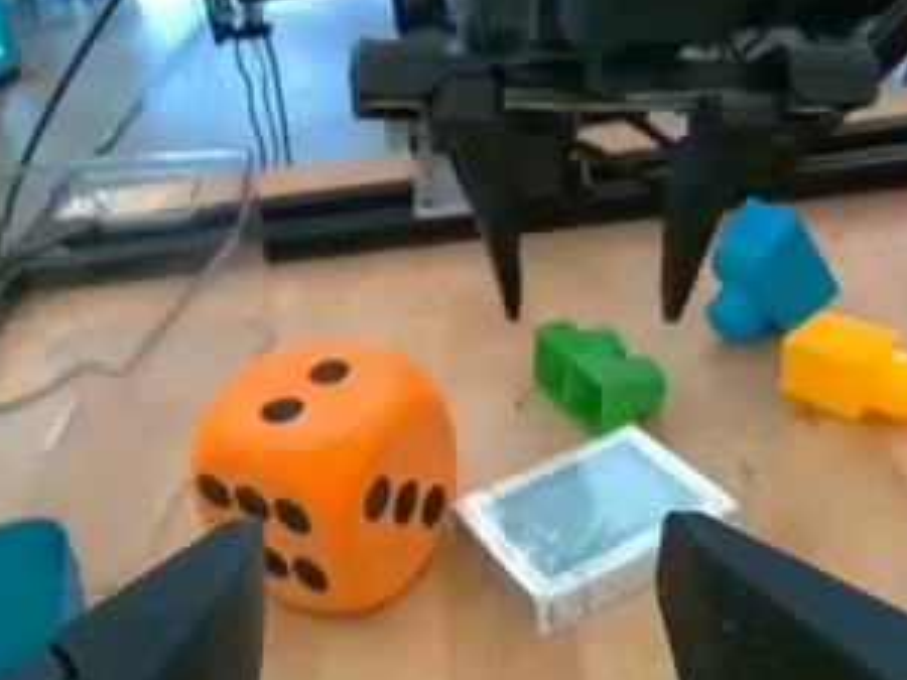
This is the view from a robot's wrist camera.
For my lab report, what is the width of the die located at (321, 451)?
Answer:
About 103mm.
